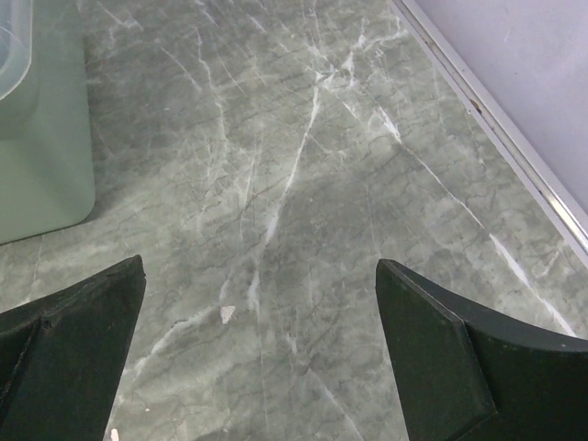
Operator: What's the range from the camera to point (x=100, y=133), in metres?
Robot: 0.254 m
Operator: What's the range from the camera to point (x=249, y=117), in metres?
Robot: 0.267 m
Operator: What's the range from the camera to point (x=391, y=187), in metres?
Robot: 0.247 m
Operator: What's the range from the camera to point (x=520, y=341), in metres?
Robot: 0.071 m
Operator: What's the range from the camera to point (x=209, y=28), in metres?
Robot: 0.306 m
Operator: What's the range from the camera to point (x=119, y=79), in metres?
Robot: 0.277 m
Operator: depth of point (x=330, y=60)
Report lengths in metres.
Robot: 0.297 m
